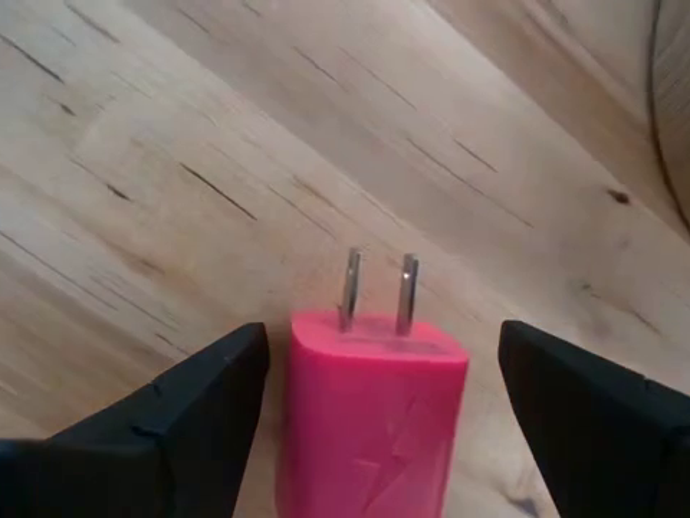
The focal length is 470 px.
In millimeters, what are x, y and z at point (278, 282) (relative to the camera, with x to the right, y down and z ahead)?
(-15, 5, 107)

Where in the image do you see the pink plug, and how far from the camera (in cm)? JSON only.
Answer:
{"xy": [373, 410], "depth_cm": 8.4}

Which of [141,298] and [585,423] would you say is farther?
[141,298]

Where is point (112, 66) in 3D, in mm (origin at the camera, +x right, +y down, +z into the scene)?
(-48, -40, 97)

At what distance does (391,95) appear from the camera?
0.351ft

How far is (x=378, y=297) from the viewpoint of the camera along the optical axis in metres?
0.11

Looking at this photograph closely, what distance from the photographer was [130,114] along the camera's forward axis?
98 mm

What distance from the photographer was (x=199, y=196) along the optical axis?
103 millimetres

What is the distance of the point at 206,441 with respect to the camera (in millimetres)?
71

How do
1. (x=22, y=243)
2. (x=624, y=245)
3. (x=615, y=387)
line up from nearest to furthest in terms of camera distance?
(x=615, y=387) < (x=22, y=243) < (x=624, y=245)

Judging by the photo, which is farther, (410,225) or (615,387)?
(410,225)

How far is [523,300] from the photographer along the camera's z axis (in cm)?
11.8

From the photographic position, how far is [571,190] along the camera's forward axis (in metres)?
0.12

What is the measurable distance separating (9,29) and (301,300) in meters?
0.08

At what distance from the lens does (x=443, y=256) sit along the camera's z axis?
11.3 cm

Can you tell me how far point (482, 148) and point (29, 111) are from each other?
0.325 feet

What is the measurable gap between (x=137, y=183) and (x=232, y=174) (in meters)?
0.02
